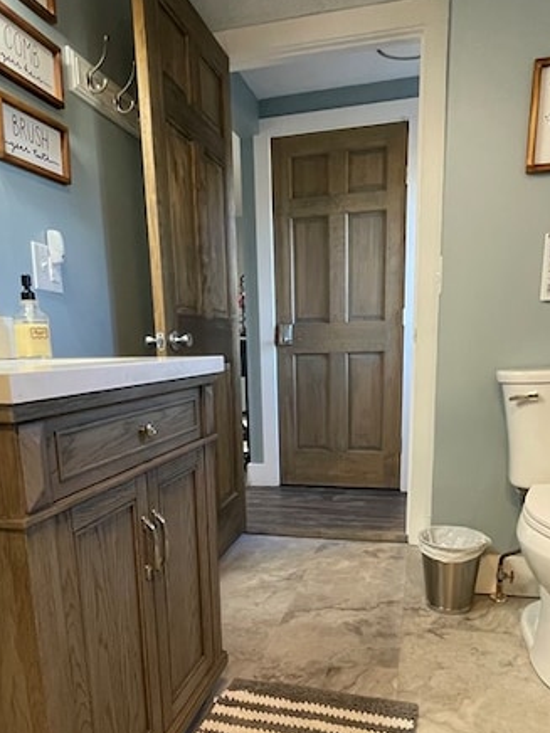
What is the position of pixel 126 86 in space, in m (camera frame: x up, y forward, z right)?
(0.92, 2.19, -0.51)

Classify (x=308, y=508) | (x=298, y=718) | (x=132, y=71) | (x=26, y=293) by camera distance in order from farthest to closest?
(x=308, y=508) > (x=132, y=71) > (x=26, y=293) > (x=298, y=718)

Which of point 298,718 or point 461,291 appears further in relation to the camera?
point 461,291

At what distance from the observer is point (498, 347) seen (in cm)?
199

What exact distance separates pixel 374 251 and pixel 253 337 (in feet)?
2.81

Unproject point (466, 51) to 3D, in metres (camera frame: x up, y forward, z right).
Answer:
(0.95, 2.05, 0.61)

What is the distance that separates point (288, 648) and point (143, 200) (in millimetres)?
1719

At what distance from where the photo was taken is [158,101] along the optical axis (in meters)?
1.88

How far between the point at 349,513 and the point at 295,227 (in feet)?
5.59

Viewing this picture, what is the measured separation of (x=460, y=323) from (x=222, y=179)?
3.81 feet

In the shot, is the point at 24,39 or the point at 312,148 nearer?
the point at 24,39

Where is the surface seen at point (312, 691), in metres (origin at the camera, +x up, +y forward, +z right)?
(-0.87, 1.37, 0.10)

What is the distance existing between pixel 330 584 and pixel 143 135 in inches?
64.0

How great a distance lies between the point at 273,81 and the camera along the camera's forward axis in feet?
11.2

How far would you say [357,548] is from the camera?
2.49 metres

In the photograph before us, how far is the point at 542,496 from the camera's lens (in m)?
1.52

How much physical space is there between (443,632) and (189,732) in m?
0.88

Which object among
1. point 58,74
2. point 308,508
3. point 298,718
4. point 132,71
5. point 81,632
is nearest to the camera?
point 81,632

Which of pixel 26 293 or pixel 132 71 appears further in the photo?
pixel 132 71

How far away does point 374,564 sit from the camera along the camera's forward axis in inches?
90.1

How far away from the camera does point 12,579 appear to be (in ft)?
2.33

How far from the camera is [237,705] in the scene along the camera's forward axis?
1.32 m

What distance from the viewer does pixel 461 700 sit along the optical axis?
4.38 ft
